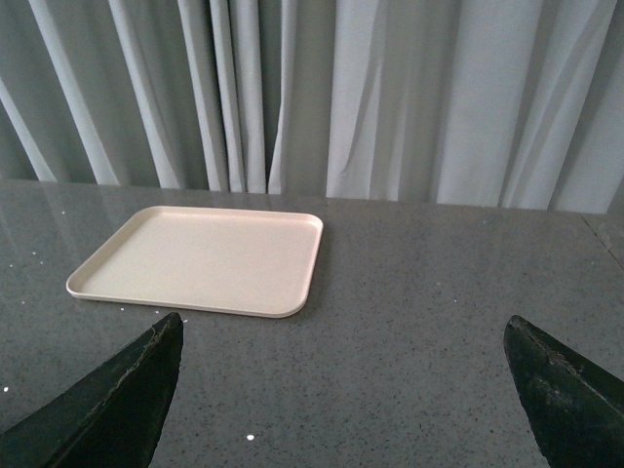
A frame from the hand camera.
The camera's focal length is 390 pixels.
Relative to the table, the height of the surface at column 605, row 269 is 0.0 cm.
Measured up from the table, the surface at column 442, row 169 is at 6.3 cm.
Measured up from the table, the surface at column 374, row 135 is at 12.3 cm.
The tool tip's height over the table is 23.9 cm.
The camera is 31.3 cm above the table.
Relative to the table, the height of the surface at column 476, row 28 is 26.9 cm.
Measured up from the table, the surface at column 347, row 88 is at 19.2 cm.
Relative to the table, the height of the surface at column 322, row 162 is 5.9 cm.
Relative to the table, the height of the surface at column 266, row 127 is 11.6 cm.
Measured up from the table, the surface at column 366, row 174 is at 5.3 cm.
